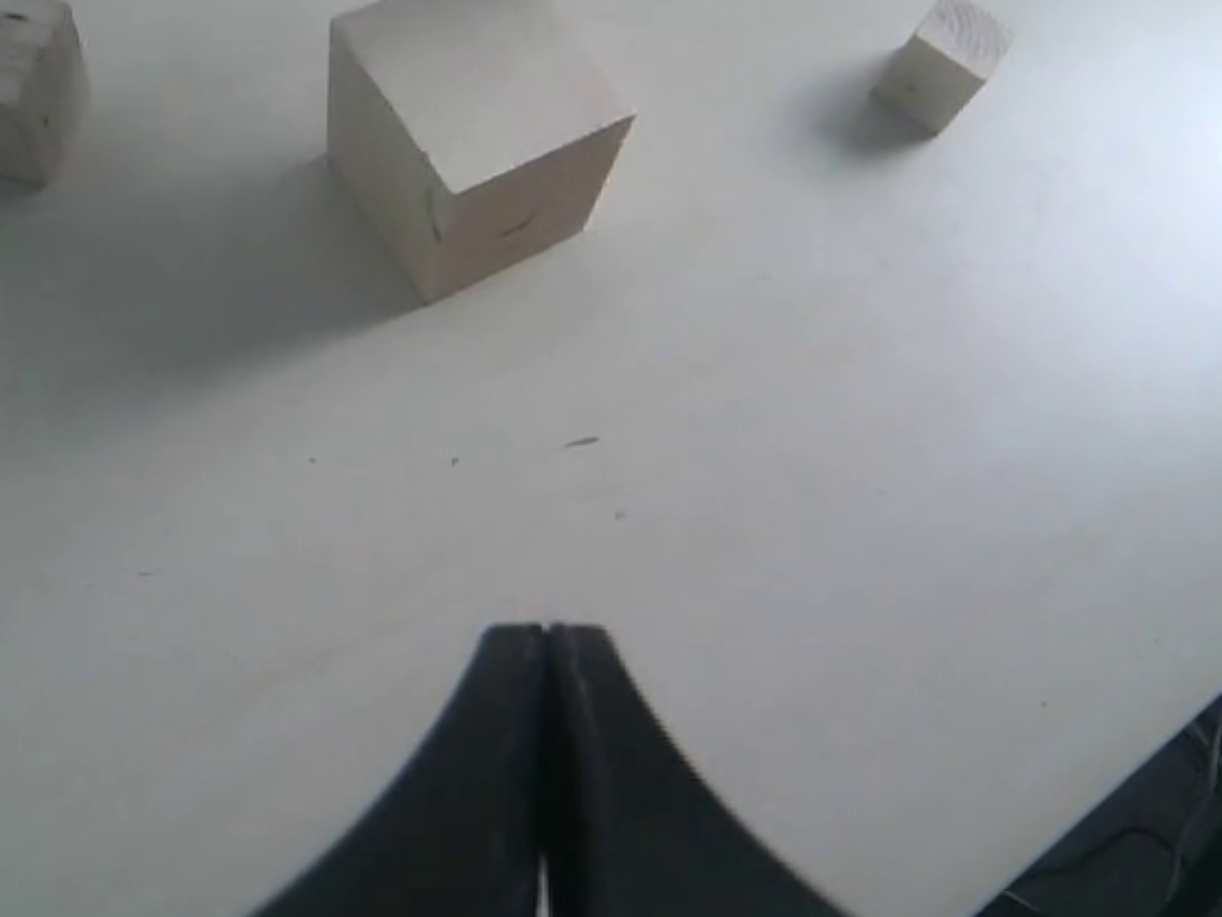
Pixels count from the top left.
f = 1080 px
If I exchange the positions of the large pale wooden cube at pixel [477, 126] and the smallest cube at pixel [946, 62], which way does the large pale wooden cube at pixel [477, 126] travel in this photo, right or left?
right
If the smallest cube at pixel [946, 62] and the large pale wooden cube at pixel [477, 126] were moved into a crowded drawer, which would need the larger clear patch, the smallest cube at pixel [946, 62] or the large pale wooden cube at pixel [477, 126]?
the large pale wooden cube
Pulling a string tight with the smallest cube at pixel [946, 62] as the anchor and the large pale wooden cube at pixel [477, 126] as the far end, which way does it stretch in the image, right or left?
left
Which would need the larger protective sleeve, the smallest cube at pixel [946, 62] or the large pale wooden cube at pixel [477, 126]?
the large pale wooden cube
